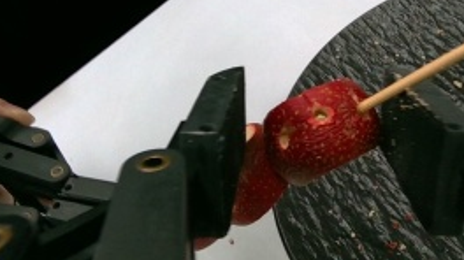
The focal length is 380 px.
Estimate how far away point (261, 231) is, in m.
0.204
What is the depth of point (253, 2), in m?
0.379
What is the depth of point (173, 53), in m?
0.384
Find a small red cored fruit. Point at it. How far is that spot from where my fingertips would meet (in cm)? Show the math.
Where the fingertips would meet: pixel (317, 101), depth ≈ 11.2 cm
Small red cored fruit: pixel (320, 134), depth ≈ 9.2 cm
Forward = object depth - fingertip depth = 9.2 - 11.2 = -2.0 cm
Right of the fingertips ≈ -0.1 cm
Down from the fingertips ≈ 0.7 cm
Straight-line distance = sqrt(forward^2 + right^2 + down^2) = sqrt((-2.0)^2 + (-0.1)^2 + 0.7^2) = 2.1 cm
